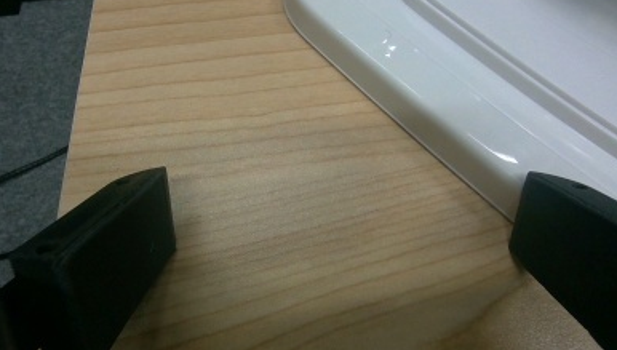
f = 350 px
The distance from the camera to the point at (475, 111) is 111 millimeters.
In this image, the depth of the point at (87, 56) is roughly 127 millimeters.
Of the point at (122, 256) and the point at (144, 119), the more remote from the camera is the point at (144, 119).
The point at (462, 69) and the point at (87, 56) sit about 137 millimeters from each other.
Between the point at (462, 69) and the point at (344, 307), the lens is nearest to the point at (344, 307).
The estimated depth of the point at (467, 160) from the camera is 108 millimeters.
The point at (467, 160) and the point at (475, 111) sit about 17 millimeters from each other.
